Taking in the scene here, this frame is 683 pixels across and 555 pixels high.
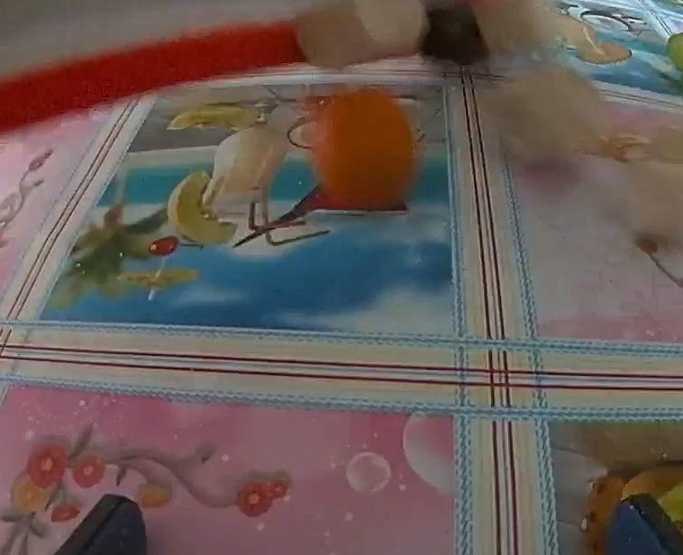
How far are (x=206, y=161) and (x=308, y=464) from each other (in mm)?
120

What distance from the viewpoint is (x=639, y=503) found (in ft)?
0.30

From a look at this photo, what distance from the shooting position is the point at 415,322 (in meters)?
0.14

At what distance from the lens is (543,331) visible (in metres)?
0.14

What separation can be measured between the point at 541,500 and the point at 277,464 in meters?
0.06

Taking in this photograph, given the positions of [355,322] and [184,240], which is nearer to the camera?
[355,322]

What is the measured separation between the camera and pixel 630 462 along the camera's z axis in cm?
11.1

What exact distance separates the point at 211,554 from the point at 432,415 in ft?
0.19

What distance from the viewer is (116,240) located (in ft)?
0.56

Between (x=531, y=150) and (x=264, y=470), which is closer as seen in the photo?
(x=264, y=470)

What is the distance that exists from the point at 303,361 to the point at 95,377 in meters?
0.06

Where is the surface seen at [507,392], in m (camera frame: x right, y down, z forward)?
(0.040, 0.027, 0.126)

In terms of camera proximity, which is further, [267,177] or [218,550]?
[267,177]

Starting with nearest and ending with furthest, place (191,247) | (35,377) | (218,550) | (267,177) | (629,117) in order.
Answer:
(218,550)
(35,377)
(191,247)
(267,177)
(629,117)

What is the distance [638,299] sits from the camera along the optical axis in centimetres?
14.3

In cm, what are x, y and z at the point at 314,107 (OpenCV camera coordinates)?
(-1.1, -6.7, 21.3)

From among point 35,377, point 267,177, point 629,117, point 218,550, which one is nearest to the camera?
point 218,550

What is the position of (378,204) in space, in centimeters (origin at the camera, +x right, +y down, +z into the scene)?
(1.1, -2.3, 17.2)

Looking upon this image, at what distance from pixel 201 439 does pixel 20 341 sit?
0.229ft

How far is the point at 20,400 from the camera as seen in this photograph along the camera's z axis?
0.428ft

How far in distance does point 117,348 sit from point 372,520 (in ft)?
0.27

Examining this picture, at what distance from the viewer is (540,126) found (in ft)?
0.61

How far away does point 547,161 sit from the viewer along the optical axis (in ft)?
0.61
